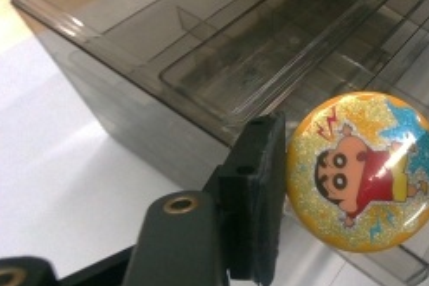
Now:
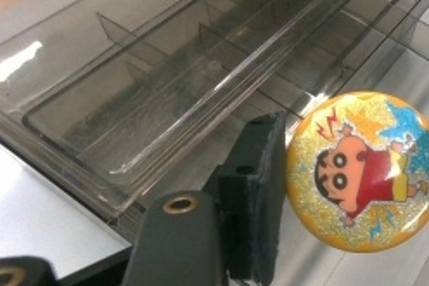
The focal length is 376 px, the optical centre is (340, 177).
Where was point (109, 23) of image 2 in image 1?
[185, 14]
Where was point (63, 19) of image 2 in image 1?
[152, 10]
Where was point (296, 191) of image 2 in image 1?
moved
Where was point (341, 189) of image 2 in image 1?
moved
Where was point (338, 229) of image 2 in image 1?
moved
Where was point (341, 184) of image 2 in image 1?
moved
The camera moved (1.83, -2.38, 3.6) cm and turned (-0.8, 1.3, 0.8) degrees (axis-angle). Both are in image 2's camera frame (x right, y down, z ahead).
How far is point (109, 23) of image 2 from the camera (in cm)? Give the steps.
Same point in image 1: (185, 14)
Lens distortion: small
Corrected for the turn = (185, 14) rotated by (0.8, -1.3, -0.8) degrees = (172, 8)
Shift in x = 172 - 109 = 63 px
Pixels from centre = 172 - 340 = -168 px
Depth = (focal length * move right - pixels from centre * move ahead) / shift = (376 * 1.83 - (-168) * 3.6) / 63 = (688.08 - (-604.8)) / 63 = 1292.88 / 63 = 20.5 cm
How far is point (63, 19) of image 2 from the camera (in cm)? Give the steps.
Same point in image 1: (152, 10)
Lens distortion: small
Corrected for the turn = (152, 10) rotated by (0.8, -1.3, -0.8) degrees = (138, 4)
Shift in x = 138 - 63 = 75 px
Pixels from centre = 138 - 340 = -202 px
Depth = (focal length * move right - pixels from centre * move ahead) / shift = (376 * 1.83 - (-202) * 3.6) / 75 = (688.08 - (-727.2)) / 75 = 1415.28 / 75 = 18.9 cm
